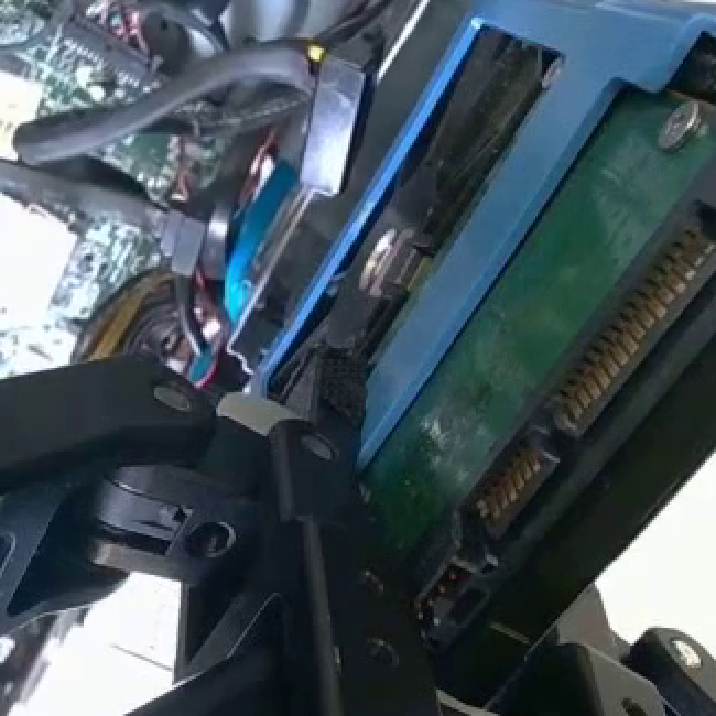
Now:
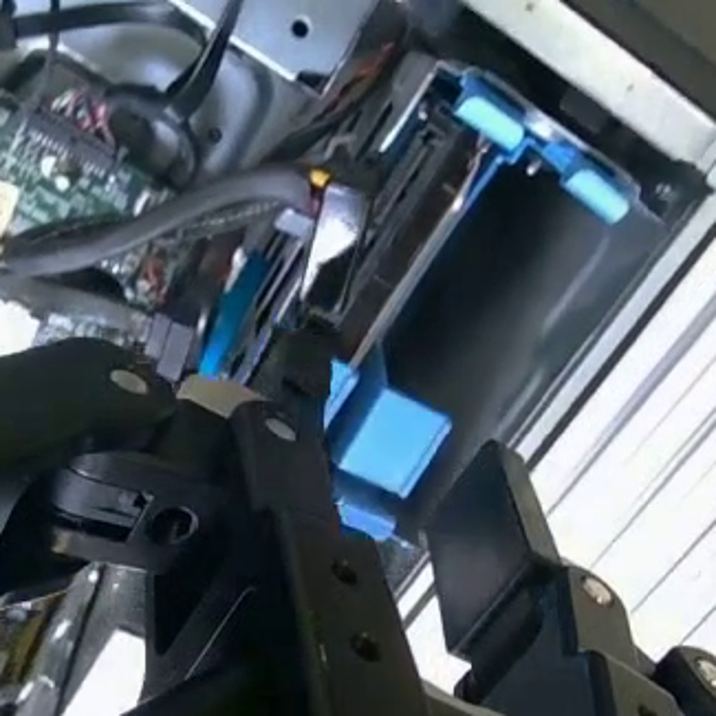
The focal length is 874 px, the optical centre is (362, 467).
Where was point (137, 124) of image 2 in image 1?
[172, 32]
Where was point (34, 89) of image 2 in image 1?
out of view
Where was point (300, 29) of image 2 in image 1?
out of view
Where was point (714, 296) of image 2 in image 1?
out of view
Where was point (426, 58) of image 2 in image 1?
out of view
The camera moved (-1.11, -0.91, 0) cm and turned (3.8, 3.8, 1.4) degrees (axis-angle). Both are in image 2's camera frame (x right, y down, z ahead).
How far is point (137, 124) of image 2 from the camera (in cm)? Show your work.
In image 1: (172, 32)
Lens distortion: small
Without the rotation = (172, 32) rotated by (-3.8, -3.8, -1.4) degrees = (107, 101)
Parallax in x = 107 - 137 = -30 px
Pixels from centre = 107 - 362 = -255 px
Depth = (focal length · move right - pixels from centre · move ahead) / parallax = (874 · (-1.11) - (-255) · 0) / (-30) = (-970.14 - 0) / (-30) = -970.14 / (-30) = 32.3 cm
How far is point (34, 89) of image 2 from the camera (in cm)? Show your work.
In image 1: out of view, so can't triangulate
Depth by eye ≈ 31.1 cm
